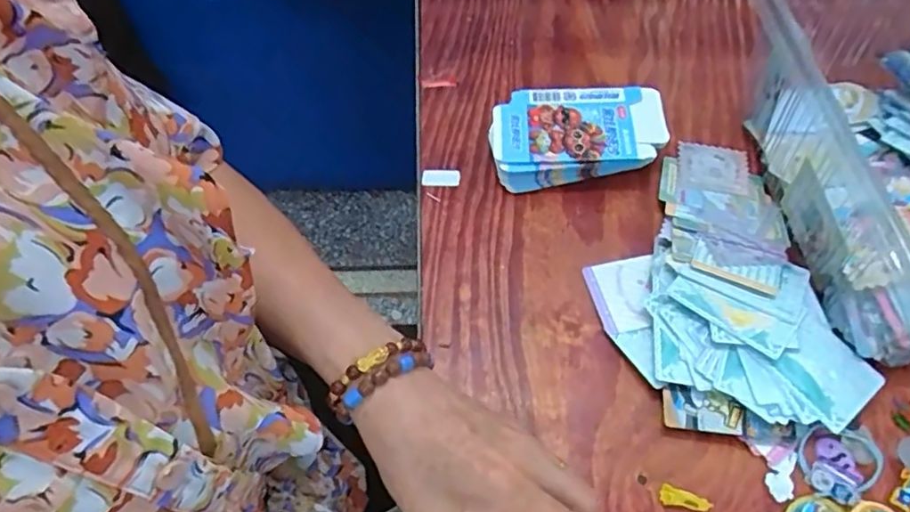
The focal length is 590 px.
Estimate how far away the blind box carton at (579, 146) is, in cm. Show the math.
Edge pixels: (490, 148), (664, 112)
True span: about 15.8 cm
Span in the image = sqrt((664 - 490)^2 + (148 - 112)^2) = 178 px
Depth = focal length * true span / span in the image = 590 * 15.8 / 178 = 52.4 cm
